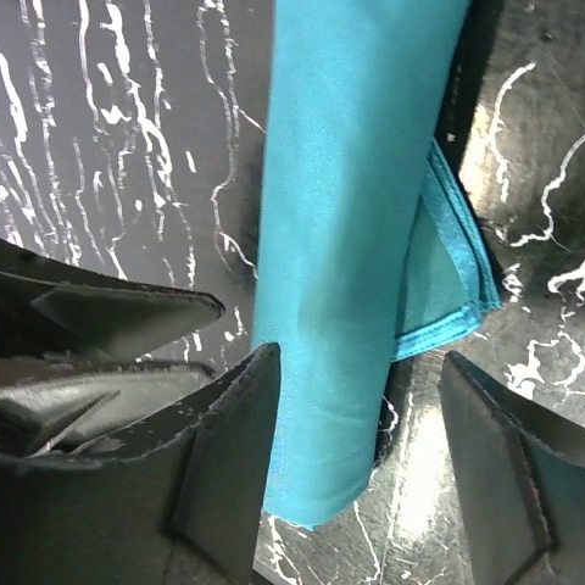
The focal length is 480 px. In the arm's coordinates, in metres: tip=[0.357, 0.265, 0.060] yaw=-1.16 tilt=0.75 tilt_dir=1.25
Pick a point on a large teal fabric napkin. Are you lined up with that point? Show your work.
Large teal fabric napkin: at (375, 277)
Going straight down, the gripper lands at: (421, 311)
Offset right in the picture ≈ -0.006 m
Offset up in the picture ≈ 0.020 m
Picture right, in the arm's axes = (cos(yaw), sin(yaw)) = (cos(-1.16), sin(-1.16)) = (0.399, -0.917)
Picture up, in the arm's axes = (-sin(yaw), cos(yaw)) = (0.917, 0.399)
Move = offset right × picture right + offset up × picture up = -0.006 × (0.399, -0.917) + 0.020 × (0.917, 0.399) = (0.016, 0.013) m
Goal = tip + move = (0.357, 0.265) + (0.016, 0.013) = (0.373, 0.278) m
Length of the move = √(0.016² + 0.013²) = 0.021 m
Lined up (within 0.02 m)? 0.021 ≥ 0.02, so no
